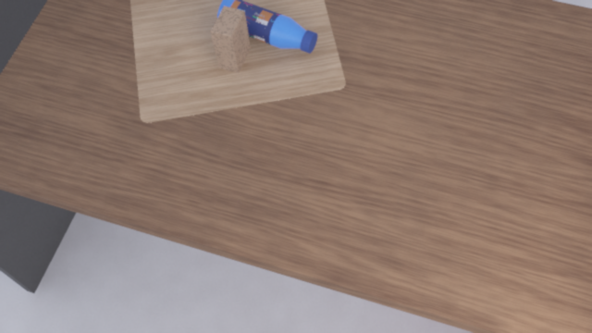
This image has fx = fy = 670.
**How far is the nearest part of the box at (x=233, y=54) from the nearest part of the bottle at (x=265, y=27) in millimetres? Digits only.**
8

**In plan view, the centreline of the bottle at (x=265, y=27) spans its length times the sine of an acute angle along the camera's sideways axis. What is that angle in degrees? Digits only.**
60

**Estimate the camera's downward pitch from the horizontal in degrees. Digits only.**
62

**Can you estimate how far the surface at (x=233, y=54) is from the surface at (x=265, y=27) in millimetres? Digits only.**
64

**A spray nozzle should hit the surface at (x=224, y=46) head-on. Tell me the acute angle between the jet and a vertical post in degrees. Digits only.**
90

